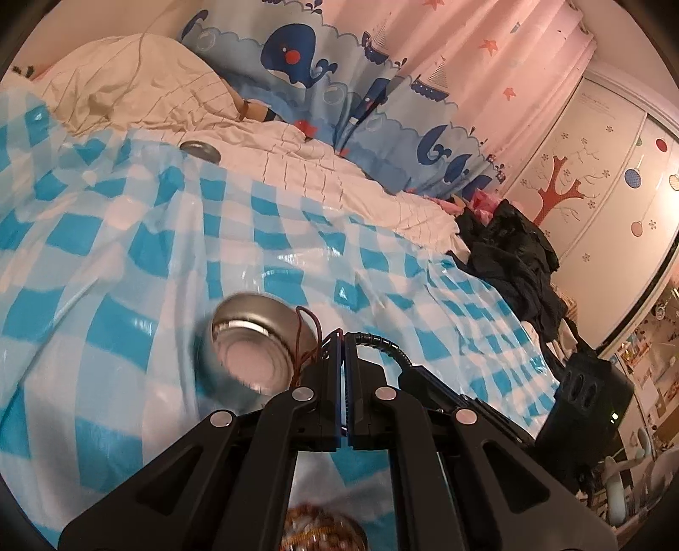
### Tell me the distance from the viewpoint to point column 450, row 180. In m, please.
1.240 m or so.

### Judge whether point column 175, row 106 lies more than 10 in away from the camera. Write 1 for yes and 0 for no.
1

